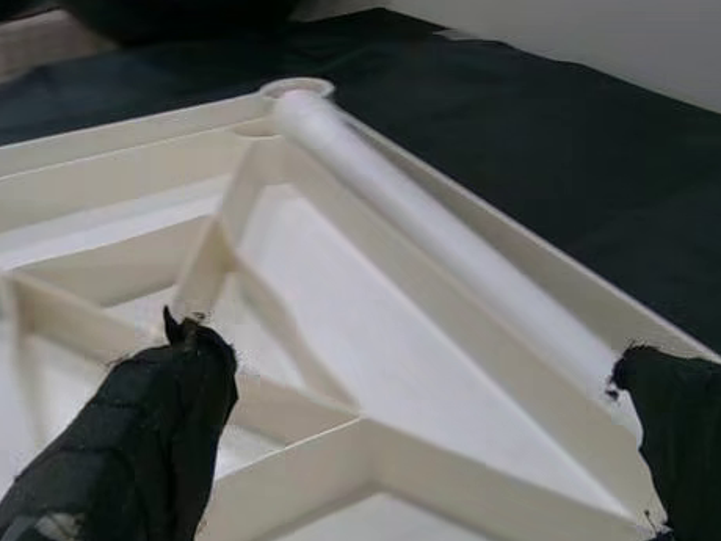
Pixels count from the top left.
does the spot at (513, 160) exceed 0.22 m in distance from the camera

Yes.

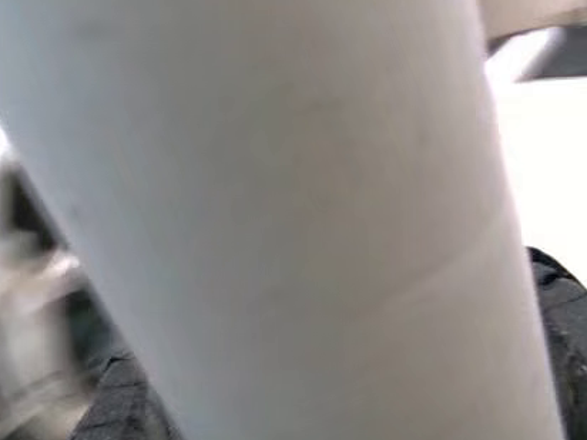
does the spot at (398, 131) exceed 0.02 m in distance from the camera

Yes.

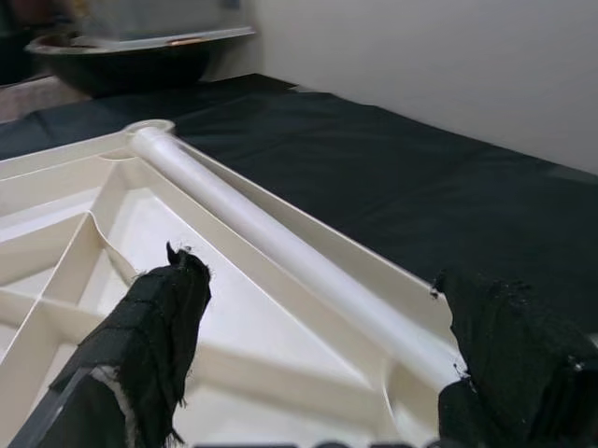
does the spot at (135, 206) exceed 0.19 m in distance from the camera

Yes.

